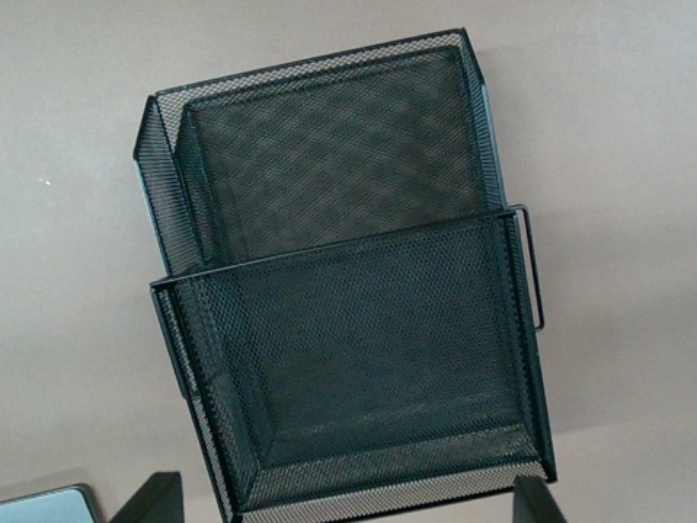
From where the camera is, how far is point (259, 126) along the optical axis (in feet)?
1.68

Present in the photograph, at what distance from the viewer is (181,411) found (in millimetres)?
564

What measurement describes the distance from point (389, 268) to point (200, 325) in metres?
0.18

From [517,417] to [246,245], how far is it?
0.960ft

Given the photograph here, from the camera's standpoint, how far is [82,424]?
57.5 cm

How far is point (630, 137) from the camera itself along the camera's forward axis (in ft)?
1.60

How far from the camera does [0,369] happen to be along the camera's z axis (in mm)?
571

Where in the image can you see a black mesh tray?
[344, 283]

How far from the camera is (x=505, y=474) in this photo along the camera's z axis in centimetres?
40.8

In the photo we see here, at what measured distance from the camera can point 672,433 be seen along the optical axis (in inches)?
20.86

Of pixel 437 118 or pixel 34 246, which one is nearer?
pixel 437 118

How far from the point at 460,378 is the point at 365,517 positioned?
0.18 metres

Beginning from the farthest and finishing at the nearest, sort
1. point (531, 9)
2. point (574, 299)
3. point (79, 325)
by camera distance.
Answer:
point (79, 325) > point (574, 299) > point (531, 9)

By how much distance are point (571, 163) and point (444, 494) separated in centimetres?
30.5

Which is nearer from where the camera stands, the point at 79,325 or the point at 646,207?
the point at 646,207

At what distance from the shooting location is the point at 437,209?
51.3cm

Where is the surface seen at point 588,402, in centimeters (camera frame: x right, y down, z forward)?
(23.6, 13.9, 53.1)

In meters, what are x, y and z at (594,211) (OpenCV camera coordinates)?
(0.225, -0.045, 0.501)
